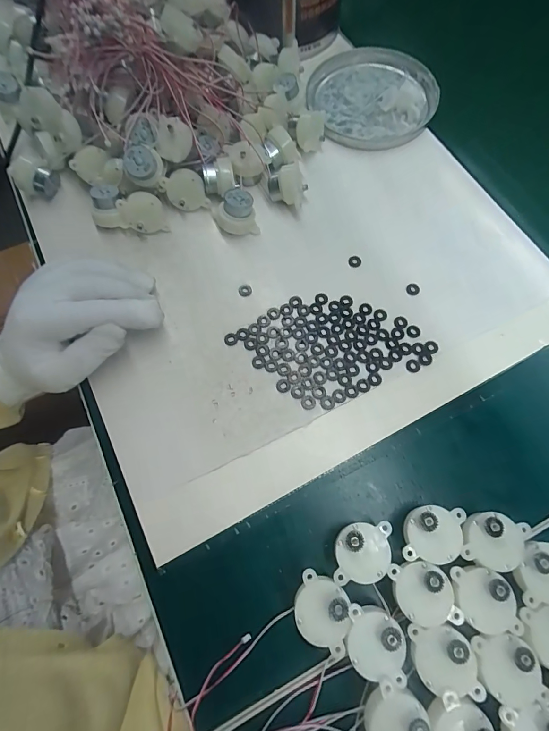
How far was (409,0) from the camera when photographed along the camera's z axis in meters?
0.521

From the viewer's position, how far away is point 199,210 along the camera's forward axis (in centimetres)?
33.5

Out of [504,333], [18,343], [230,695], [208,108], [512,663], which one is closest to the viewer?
[512,663]

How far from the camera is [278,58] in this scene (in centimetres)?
37.0

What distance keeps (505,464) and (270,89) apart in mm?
386

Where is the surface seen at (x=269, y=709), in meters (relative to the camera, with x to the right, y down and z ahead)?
(-0.003, 0.199, 0.222)

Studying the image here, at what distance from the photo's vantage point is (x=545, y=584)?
21.5cm

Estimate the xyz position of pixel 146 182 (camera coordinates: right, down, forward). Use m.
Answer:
(-0.107, -0.153, 0.312)

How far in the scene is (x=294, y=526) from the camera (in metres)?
0.253

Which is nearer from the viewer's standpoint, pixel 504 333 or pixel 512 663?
pixel 512 663

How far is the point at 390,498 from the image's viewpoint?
0.257m

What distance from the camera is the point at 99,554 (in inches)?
13.86

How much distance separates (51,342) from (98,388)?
45mm

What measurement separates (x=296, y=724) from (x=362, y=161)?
428 millimetres

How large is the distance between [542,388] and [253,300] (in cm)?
23.2

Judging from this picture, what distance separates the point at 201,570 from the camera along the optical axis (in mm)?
244

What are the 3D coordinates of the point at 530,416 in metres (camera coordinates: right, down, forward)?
(0.187, 0.038, 0.270)

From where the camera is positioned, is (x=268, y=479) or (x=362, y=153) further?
(x=362, y=153)

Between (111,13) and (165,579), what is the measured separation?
1.319ft

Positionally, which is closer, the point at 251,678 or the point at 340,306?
the point at 251,678

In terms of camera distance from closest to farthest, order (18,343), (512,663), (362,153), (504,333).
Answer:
1. (512,663)
2. (18,343)
3. (504,333)
4. (362,153)

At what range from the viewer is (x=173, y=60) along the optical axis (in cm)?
29.4

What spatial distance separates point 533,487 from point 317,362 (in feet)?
0.563
